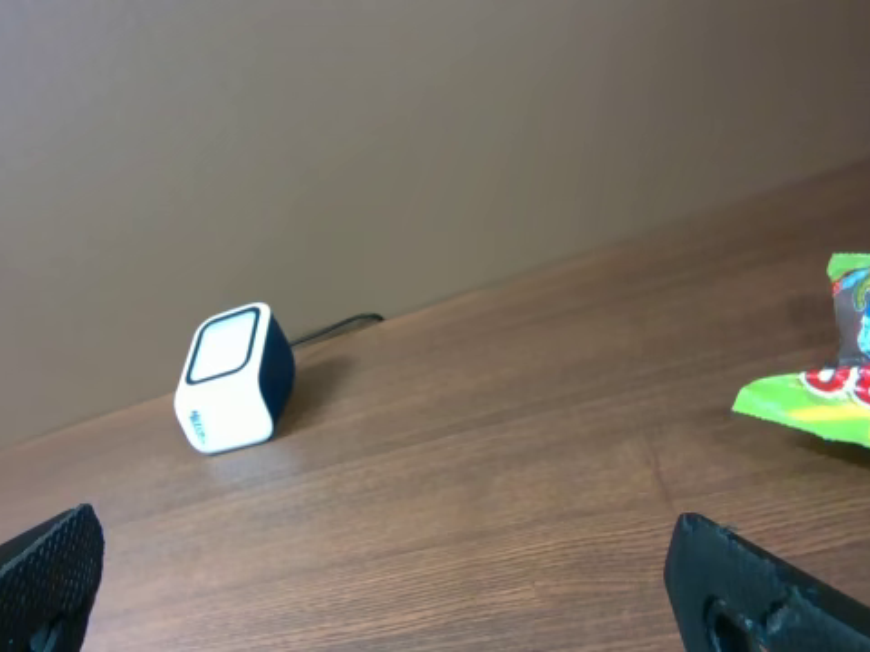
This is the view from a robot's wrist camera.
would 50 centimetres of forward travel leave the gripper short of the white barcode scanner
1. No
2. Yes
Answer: 1.
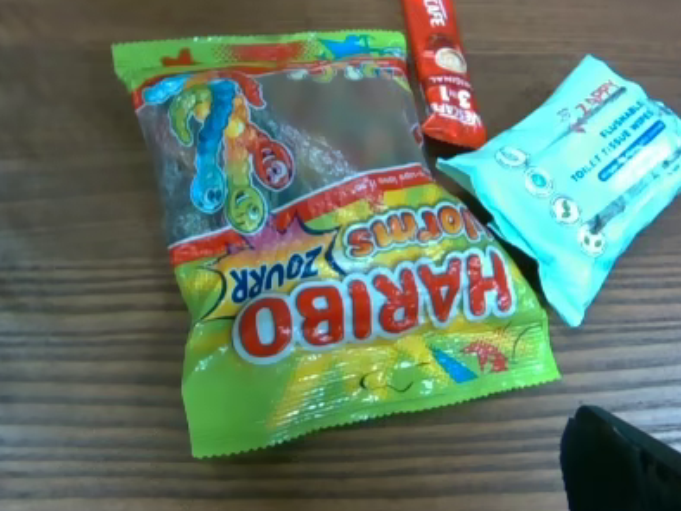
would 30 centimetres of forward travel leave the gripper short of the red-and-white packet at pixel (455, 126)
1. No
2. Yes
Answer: 1.
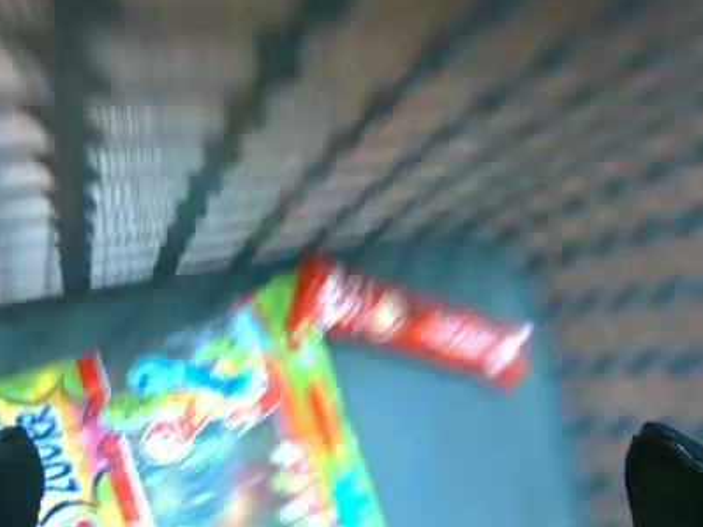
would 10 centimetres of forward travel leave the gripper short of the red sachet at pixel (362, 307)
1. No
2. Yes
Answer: 2.
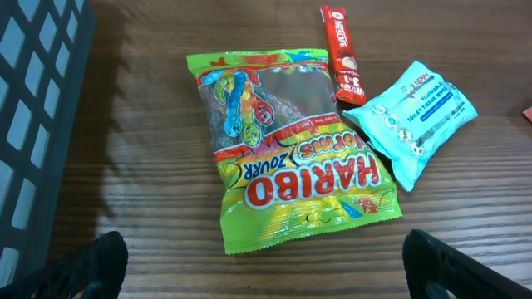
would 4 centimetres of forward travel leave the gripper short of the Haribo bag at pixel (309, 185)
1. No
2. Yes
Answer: 2.
